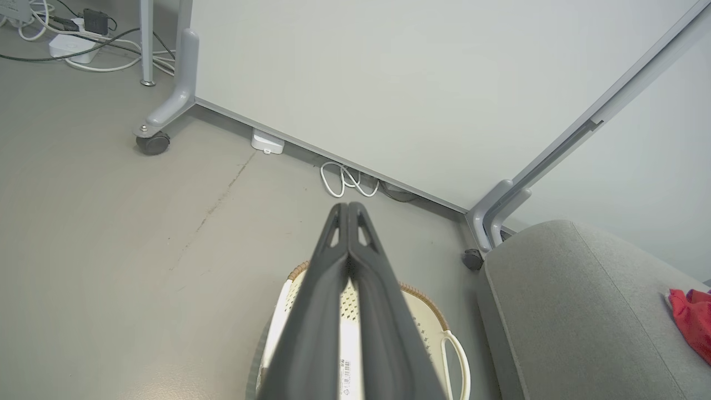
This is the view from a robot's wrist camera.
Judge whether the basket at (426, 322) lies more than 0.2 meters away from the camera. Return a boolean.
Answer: True
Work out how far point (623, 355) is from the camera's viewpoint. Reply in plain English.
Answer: Point (623, 355) lies at roughly 0.372 meters from the camera.
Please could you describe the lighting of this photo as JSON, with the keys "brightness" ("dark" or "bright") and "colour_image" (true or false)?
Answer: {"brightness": "bright", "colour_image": true}
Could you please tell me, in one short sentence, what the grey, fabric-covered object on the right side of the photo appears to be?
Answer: It appears to be a padded piece of furniture, such as a sofa or an ottoman.
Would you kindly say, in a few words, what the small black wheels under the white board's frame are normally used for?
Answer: Rolling the board around
